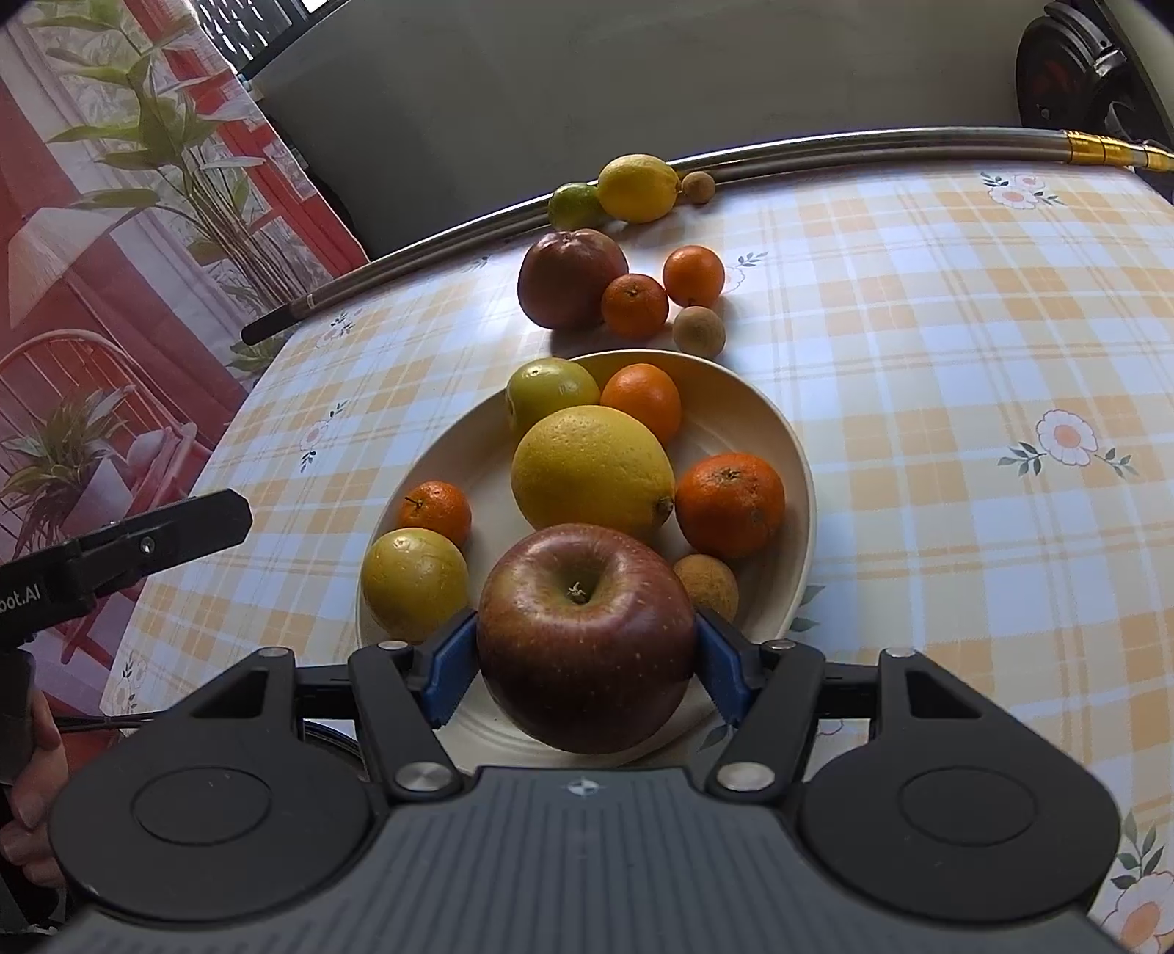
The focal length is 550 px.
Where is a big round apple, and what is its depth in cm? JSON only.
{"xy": [584, 635], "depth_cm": 11.1}
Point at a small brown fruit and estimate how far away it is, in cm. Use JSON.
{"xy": [706, 585], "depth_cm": 17.4}
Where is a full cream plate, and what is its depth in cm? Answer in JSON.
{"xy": [795, 455], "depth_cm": 18.7}
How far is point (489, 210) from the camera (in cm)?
150.3
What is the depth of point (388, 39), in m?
1.056
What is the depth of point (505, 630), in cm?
11.6
